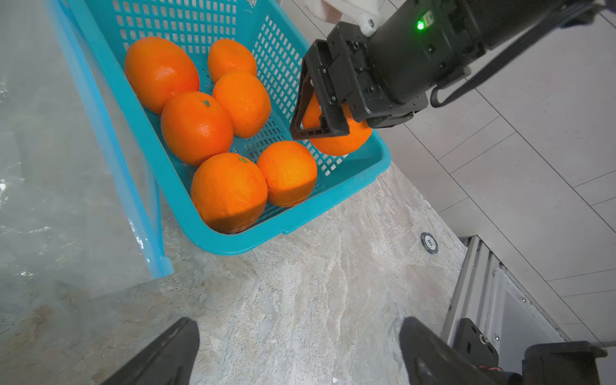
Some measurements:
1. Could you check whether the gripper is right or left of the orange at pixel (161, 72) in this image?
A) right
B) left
A
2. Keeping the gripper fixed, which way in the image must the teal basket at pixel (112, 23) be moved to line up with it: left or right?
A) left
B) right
B
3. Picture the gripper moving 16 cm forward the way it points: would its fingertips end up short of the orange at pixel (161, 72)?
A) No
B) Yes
B
